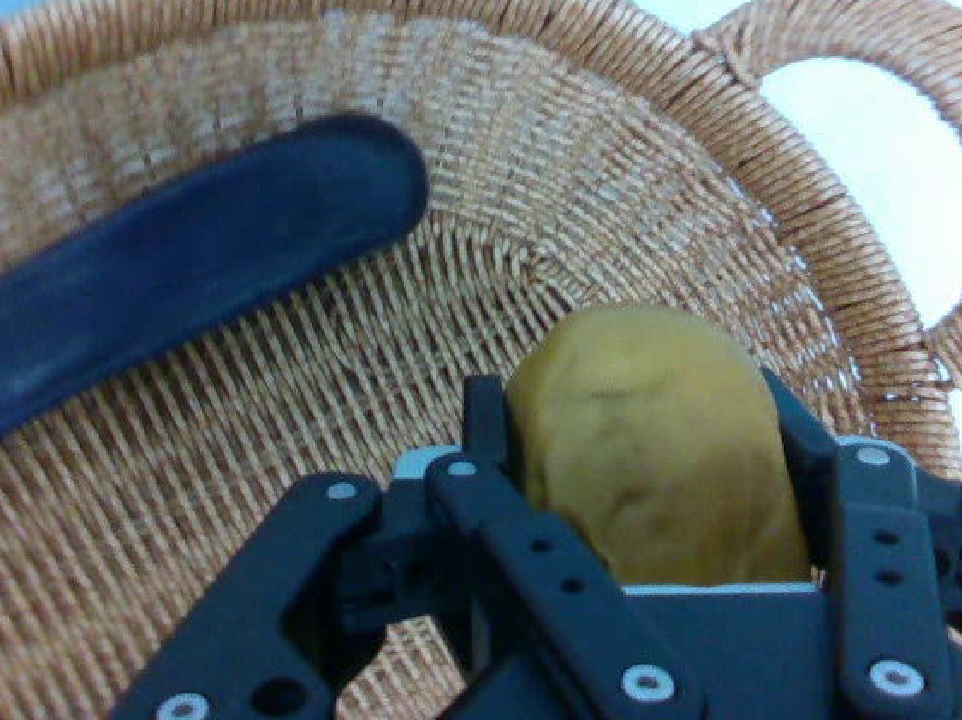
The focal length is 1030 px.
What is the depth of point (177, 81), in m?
0.272
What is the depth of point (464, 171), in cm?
31.1
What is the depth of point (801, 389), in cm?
28.6
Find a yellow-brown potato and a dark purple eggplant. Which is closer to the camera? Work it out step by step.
Yellow-brown potato: pixel (658, 447), depth ≈ 15.2 cm
Dark purple eggplant: pixel (163, 284), depth ≈ 25.4 cm
Compare the depths: 15.2 < 25.4
Answer: yellow-brown potato
